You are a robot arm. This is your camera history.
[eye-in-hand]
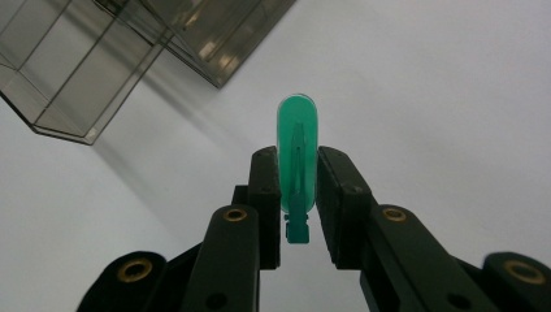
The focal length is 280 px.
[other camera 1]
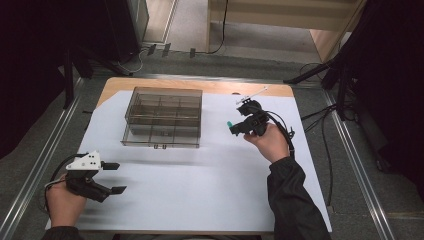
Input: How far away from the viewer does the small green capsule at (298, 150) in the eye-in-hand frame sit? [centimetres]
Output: Maybe 9.2 cm.
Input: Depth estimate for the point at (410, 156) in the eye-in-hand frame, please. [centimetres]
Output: Roughly 18.7 cm.
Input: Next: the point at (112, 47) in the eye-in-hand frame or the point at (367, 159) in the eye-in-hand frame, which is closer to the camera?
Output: That's the point at (112, 47) in the eye-in-hand frame.
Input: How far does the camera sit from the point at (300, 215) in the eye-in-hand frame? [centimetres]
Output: Somewhere near 9.0 cm.
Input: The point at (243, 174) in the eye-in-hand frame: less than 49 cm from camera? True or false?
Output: true
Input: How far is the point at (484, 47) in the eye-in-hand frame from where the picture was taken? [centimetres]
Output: It's about 19.3 cm away.
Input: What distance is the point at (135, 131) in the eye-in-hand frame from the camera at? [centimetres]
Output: I'd estimate 22.9 cm.
